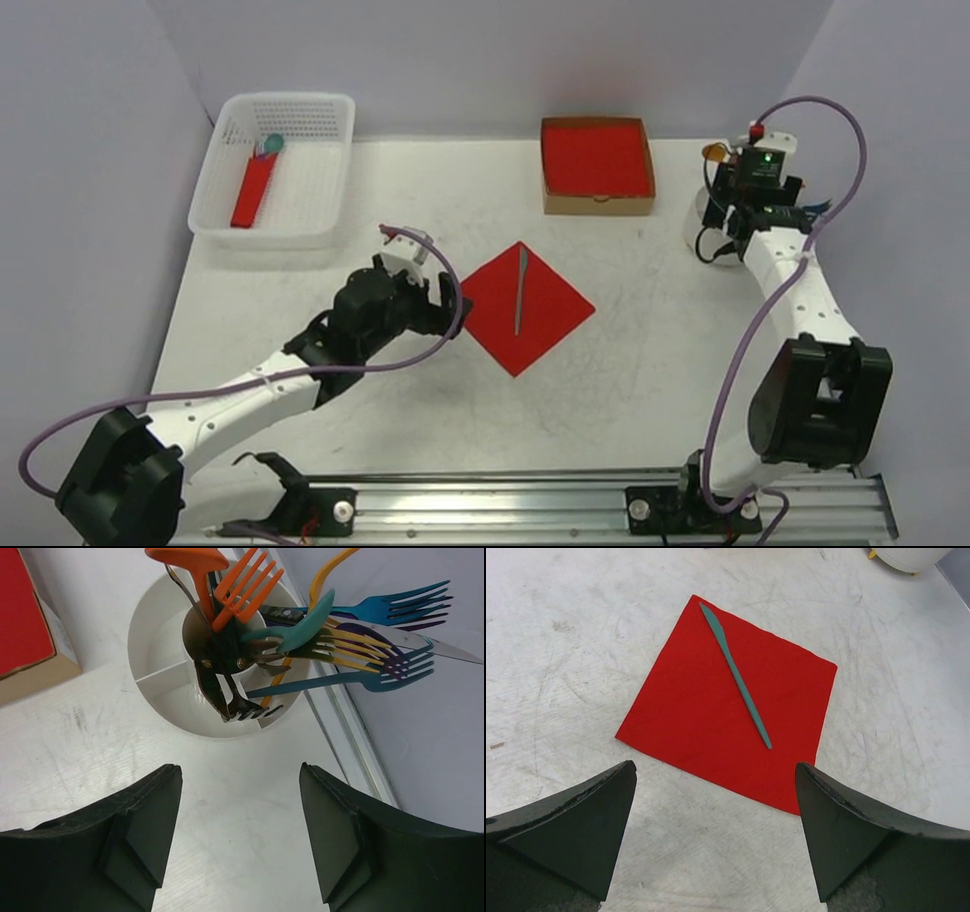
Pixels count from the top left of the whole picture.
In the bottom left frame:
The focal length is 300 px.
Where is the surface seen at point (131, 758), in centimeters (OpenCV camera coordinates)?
(-11.4, 3.1, 31.0)

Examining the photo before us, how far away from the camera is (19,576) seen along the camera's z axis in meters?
0.26

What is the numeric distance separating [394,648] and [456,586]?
0.300 feet

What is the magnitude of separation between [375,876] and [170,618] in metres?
0.28

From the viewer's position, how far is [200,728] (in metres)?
0.32

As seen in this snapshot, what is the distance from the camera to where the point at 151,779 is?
0.379 ft

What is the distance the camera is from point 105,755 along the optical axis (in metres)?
0.31

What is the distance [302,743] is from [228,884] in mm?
171

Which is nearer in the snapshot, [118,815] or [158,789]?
[118,815]

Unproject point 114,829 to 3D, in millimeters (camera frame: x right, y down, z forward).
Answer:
(-31, 25, 73)

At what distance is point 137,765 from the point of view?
31.1cm

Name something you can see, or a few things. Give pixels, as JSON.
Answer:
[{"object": "white cup", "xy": [163, 661]}]

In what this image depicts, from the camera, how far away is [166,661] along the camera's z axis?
0.31m

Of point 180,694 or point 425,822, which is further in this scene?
point 180,694

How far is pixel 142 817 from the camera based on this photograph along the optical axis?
94 mm

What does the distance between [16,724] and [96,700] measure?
81mm

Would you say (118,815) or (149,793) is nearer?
(118,815)

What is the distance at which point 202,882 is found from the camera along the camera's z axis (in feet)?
1.02
